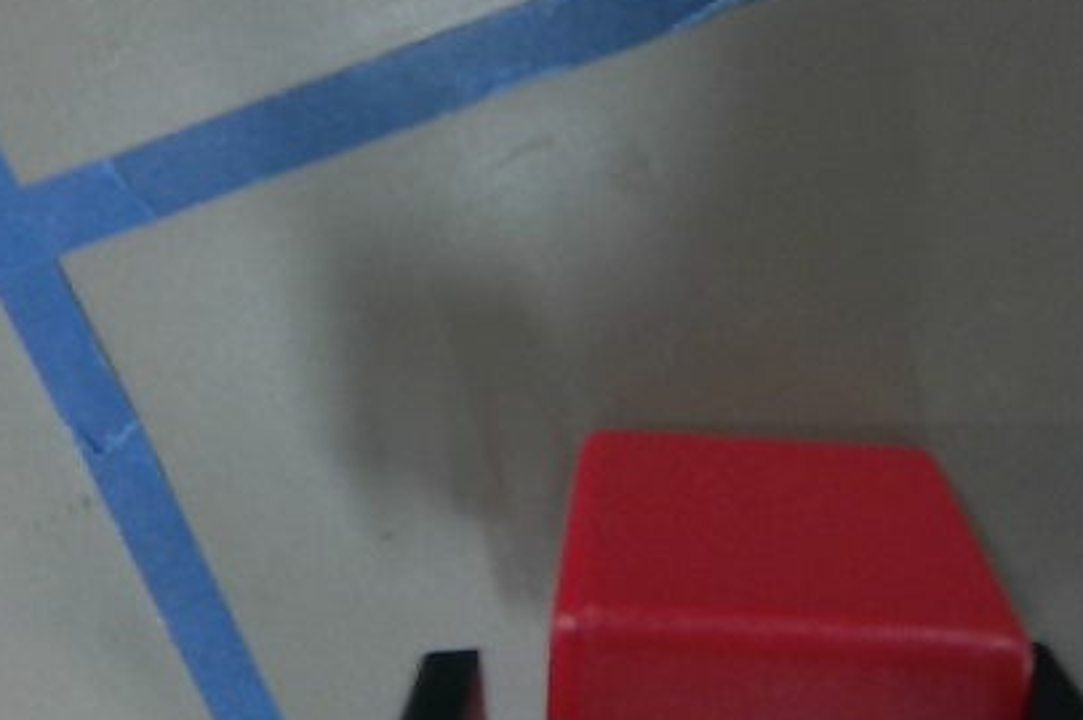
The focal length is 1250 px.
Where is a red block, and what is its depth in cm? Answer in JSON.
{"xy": [790, 652], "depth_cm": 13.1}
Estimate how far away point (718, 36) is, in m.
0.164
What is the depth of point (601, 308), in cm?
17.6
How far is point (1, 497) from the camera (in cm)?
18.6
